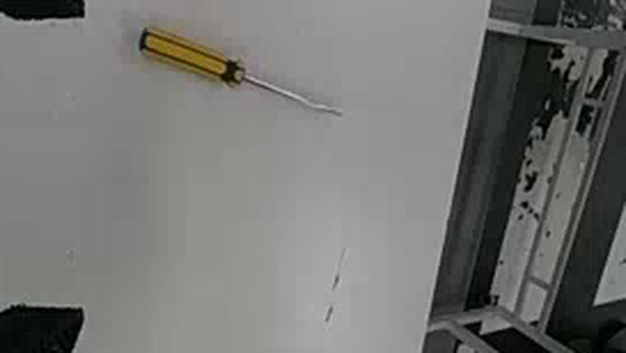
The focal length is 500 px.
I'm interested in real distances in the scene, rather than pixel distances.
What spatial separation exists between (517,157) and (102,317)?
1.638 m

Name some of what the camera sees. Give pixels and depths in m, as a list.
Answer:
- screwdriver (186, 56): 0.340 m

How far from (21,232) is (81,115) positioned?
0.310 ft

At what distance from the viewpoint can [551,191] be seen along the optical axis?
1.749 metres

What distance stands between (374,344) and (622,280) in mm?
2326

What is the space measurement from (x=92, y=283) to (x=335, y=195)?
8.77 inches

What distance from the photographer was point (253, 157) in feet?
1.350

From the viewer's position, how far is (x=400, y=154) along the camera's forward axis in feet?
1.612

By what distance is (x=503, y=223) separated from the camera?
1845 millimetres

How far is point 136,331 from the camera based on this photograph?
0.408 m

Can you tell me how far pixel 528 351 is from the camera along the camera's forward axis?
7.227 ft

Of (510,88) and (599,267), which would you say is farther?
(599,267)

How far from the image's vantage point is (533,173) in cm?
184.2

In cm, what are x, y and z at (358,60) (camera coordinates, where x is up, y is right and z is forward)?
(10.1, 3.9, 43.3)

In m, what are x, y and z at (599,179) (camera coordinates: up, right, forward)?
(-0.011, 1.124, 2.061)

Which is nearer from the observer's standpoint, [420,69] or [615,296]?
[420,69]

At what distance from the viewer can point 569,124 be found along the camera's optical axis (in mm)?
1702

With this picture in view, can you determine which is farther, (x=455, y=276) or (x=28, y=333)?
(x=455, y=276)
